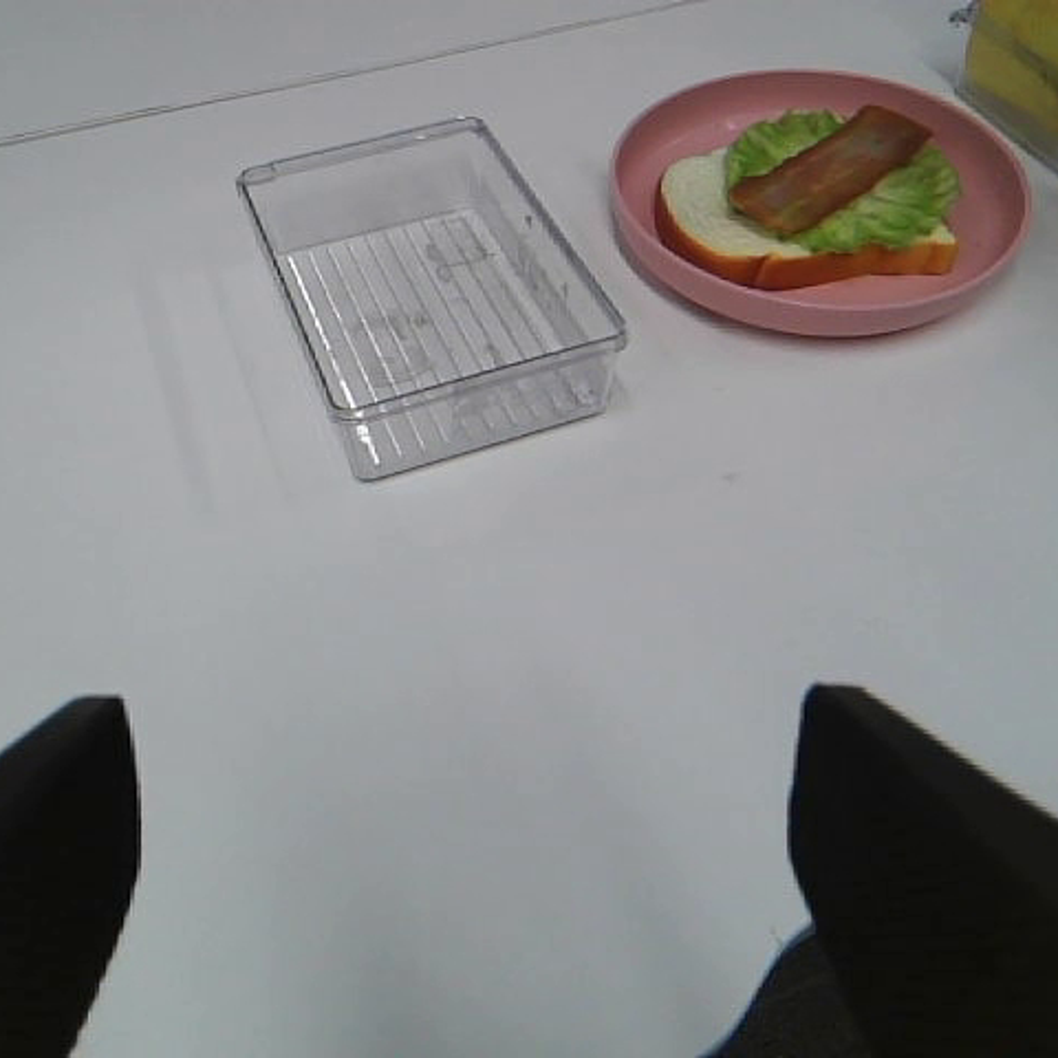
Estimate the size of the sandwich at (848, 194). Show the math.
True size ≈ 15.0 cm
Opposite edges: (655, 212), (958, 184)
Apparent size = √((958 - 655)² + (212 - 184)²) = 304 px
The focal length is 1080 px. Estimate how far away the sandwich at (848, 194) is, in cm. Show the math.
Depth = focal length × true size / apparent size = 1080 × 15.0 / 304 = 53.3 cm
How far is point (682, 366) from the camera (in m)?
0.52
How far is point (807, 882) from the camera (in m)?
0.12
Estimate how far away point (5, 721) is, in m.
0.40
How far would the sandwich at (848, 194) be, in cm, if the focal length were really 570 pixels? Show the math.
Depth = focal length × true size / apparent size = 570 × 15.0 / 304 = 28.1 cm
